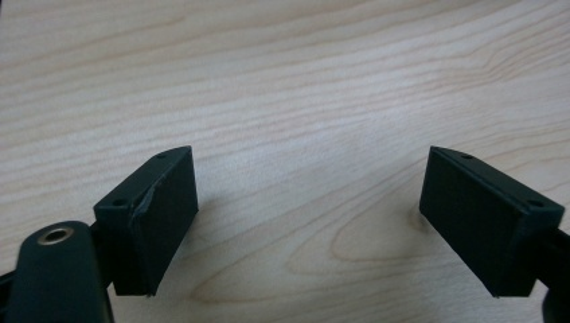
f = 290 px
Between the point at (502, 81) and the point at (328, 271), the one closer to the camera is the point at (328, 271).
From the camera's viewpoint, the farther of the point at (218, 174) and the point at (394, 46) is the point at (394, 46).
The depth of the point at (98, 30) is 6.6 inches.
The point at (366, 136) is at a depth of 5.4 inches.
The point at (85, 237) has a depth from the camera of 2.4 inches.
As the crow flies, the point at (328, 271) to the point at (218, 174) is 2.4 inches.
